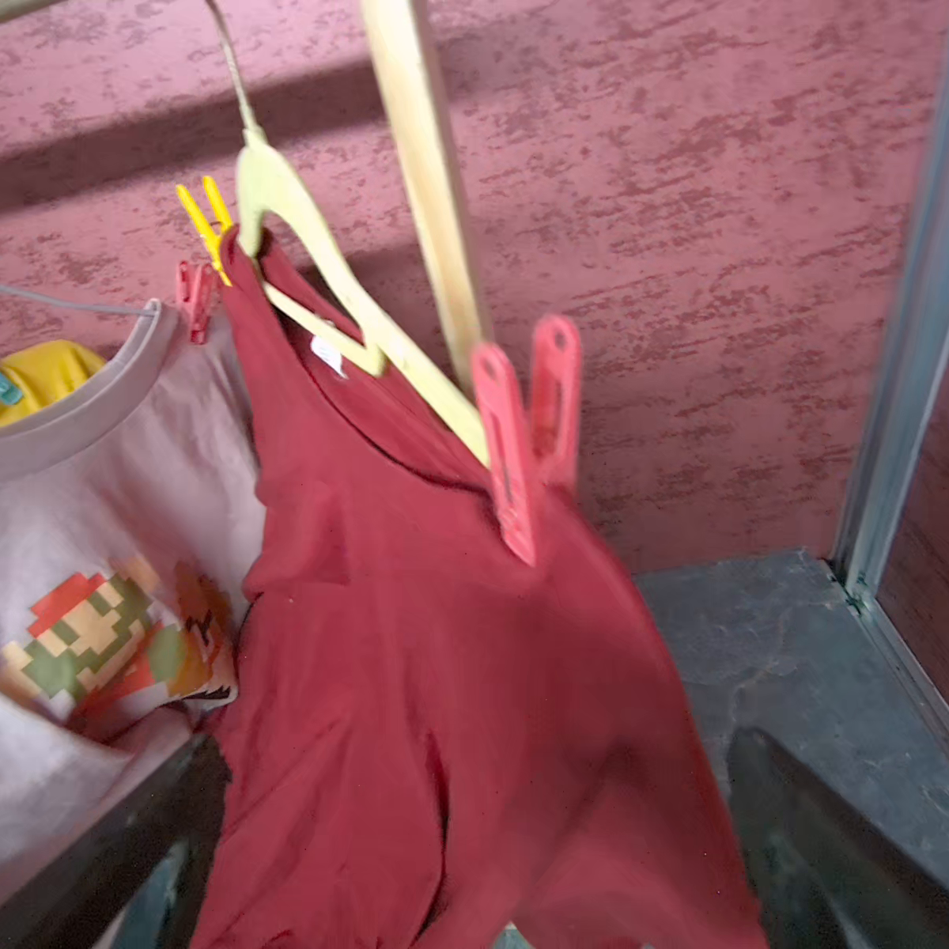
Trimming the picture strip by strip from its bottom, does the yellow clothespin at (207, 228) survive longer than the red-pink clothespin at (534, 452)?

yes

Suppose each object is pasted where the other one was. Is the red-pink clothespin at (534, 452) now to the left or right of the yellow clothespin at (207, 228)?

left

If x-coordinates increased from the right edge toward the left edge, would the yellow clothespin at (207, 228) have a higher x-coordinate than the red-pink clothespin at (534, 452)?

yes

